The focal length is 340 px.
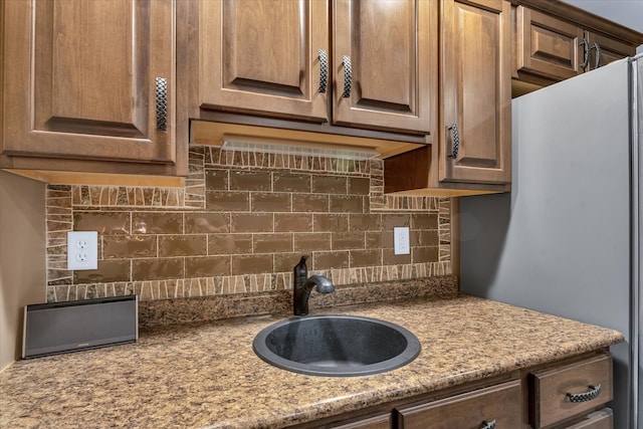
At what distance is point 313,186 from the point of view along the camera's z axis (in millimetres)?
1420

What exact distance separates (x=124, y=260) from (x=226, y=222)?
1.18 ft

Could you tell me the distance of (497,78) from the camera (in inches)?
53.2

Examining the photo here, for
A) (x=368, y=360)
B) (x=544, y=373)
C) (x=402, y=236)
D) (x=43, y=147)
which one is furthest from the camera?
(x=402, y=236)

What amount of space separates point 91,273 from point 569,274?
166 centimetres

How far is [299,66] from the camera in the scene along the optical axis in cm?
101

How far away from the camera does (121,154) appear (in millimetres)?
837

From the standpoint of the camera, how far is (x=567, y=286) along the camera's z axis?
1.25m

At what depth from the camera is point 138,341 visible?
3.37 ft

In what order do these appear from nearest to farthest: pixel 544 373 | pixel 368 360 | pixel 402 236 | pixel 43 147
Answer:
pixel 43 147
pixel 544 373
pixel 368 360
pixel 402 236

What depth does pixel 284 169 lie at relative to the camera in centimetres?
137

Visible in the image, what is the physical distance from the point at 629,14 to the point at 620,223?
1711 mm

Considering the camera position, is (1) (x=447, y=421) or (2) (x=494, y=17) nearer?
(1) (x=447, y=421)

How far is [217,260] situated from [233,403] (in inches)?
25.6

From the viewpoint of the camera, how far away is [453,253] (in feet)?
5.59

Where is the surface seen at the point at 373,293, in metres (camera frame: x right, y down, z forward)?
(0.23, 0.35, 1.49)

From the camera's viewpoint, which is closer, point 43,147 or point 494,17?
point 43,147

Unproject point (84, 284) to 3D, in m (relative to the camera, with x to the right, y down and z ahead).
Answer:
(-0.76, 0.23, 1.10)

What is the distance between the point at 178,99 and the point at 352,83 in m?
0.52

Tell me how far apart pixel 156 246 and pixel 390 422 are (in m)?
0.91

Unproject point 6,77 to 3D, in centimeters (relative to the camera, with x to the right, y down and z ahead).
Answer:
(-70, -30, 75)

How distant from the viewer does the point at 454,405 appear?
826mm

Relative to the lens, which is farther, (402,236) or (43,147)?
(402,236)
